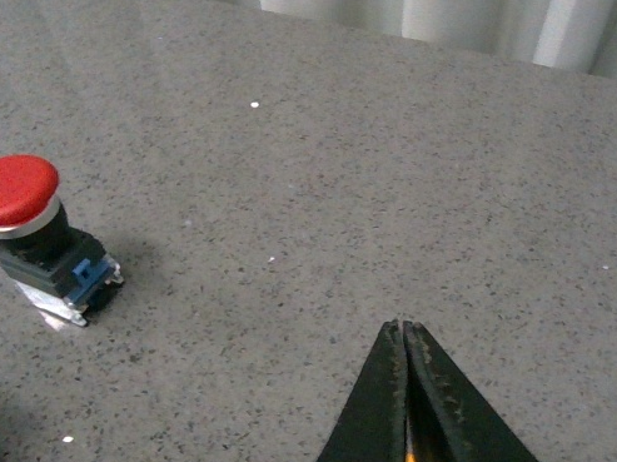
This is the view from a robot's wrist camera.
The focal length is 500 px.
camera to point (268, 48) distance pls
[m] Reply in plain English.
About 0.420 meters.
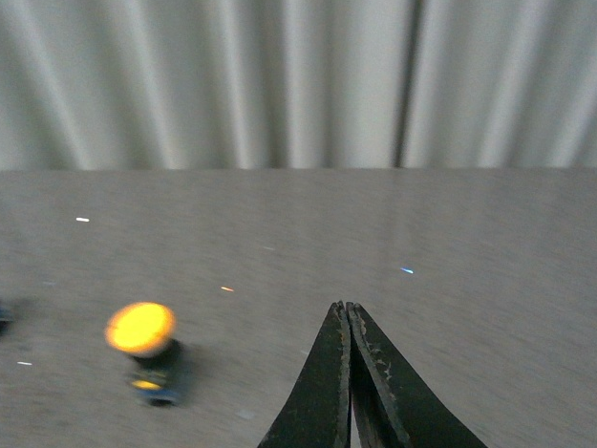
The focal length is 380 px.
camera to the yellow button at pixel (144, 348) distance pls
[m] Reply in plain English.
About 0.244 meters.
